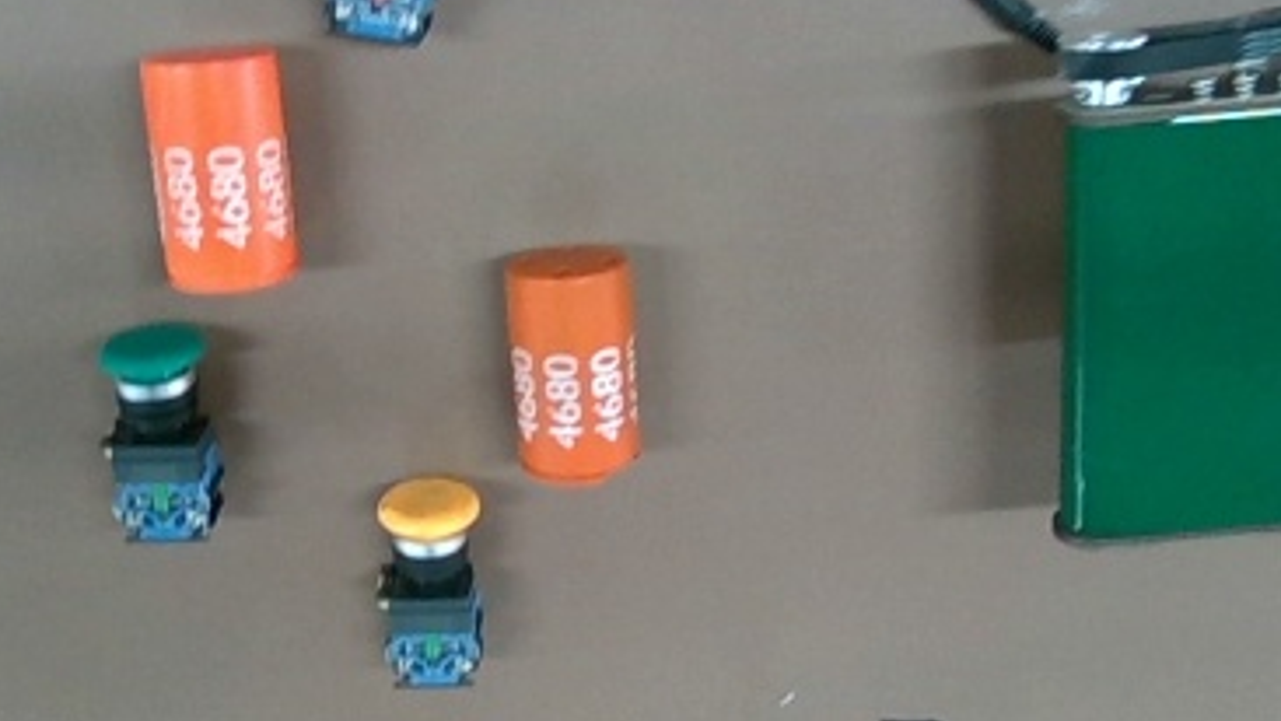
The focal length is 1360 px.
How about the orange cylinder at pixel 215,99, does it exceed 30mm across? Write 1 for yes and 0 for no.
1
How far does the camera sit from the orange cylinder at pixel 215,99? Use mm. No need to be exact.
456
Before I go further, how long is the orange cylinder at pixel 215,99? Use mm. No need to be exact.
81
